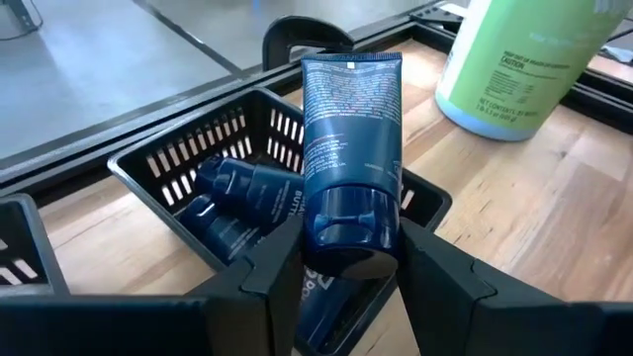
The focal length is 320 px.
which is nearer, the blue tube located at <352, 82> or the tall pale-green cylinder
the blue tube
I need the width of the blue tube located at <352, 82>.
about 3.0 centimeters
Longest side of the blue tube located at <352, 82> — how long?
about 7.3 centimeters
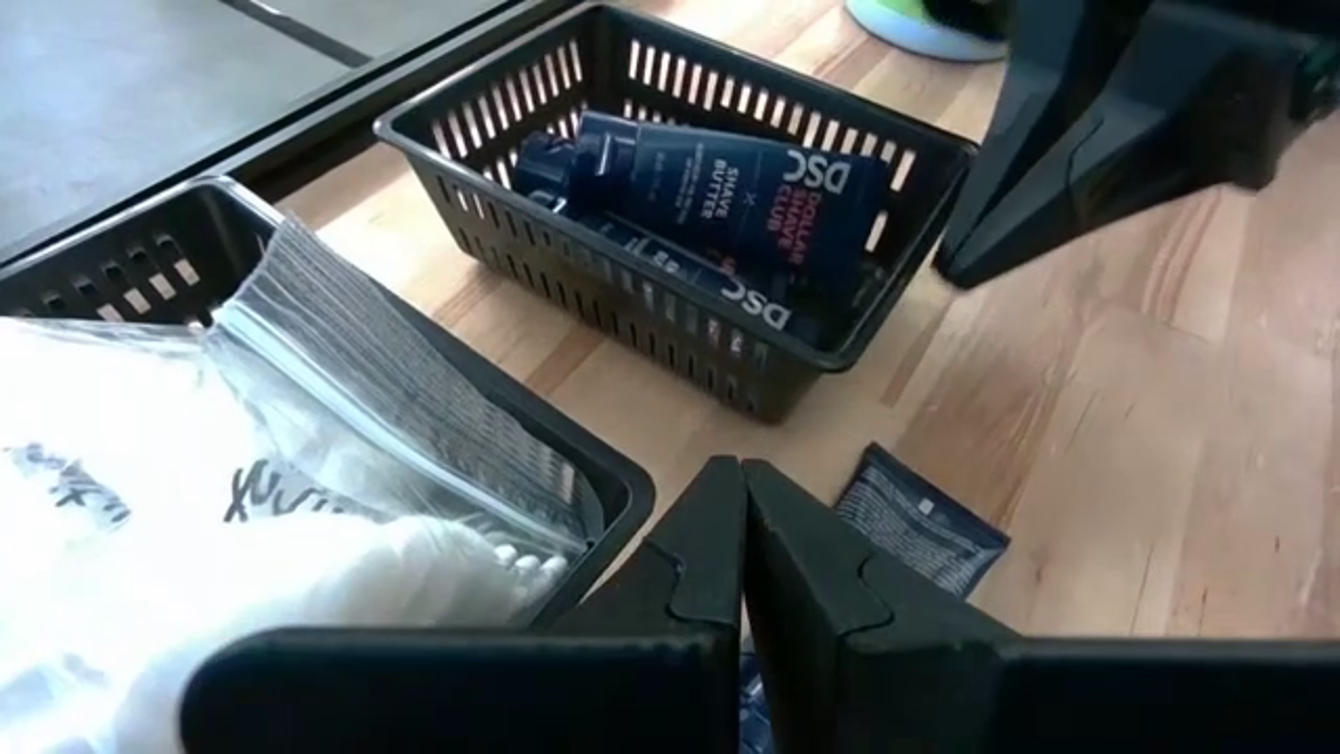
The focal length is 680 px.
which is nearer, the blue tube located at <769, 200> or the black slotted plastic basket located at <612, 61>
the blue tube
